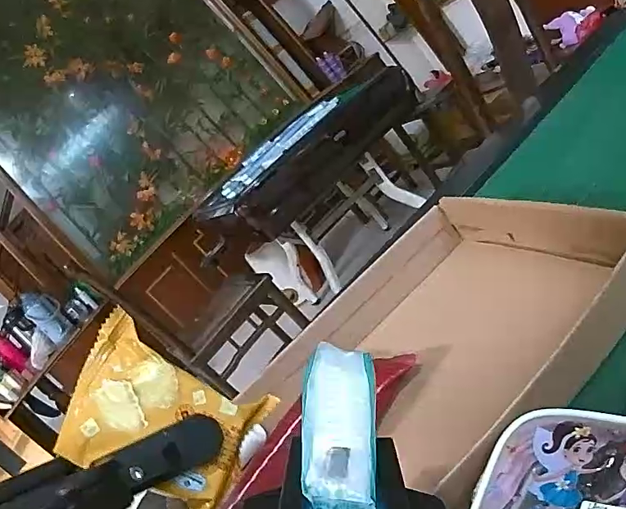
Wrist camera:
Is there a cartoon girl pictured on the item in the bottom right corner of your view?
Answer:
Yes, there is.
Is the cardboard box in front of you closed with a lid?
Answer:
No, the cardboard box is open at the top.
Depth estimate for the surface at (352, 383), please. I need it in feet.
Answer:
0.4
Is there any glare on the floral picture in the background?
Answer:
Yes, a bright patch of glare shows on its left side.
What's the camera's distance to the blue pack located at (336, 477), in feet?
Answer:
0.3
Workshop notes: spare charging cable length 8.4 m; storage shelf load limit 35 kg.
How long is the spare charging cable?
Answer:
The spare charging cable is 8.4 m long.
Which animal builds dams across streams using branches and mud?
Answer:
The beaver
